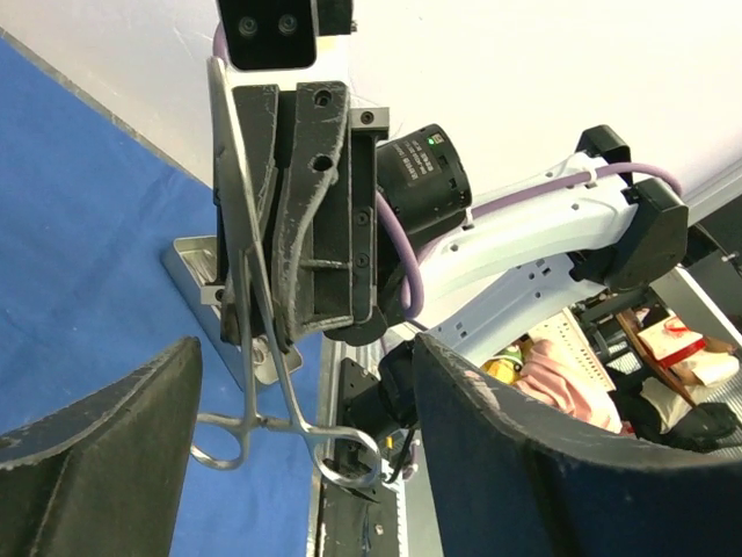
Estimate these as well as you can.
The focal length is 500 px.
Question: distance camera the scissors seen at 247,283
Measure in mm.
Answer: The scissors seen at 247,283 sits about 140 mm away.

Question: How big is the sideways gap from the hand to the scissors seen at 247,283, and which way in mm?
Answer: About 16 mm left, I think.

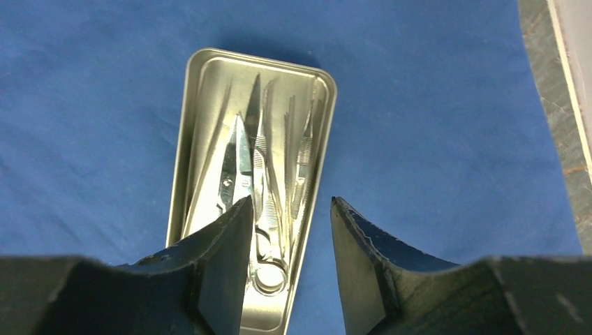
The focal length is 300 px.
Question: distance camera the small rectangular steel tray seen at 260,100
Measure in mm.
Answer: The small rectangular steel tray seen at 260,100 sits about 198 mm away.

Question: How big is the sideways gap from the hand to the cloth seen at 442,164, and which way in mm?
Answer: About 106 mm right, I think.

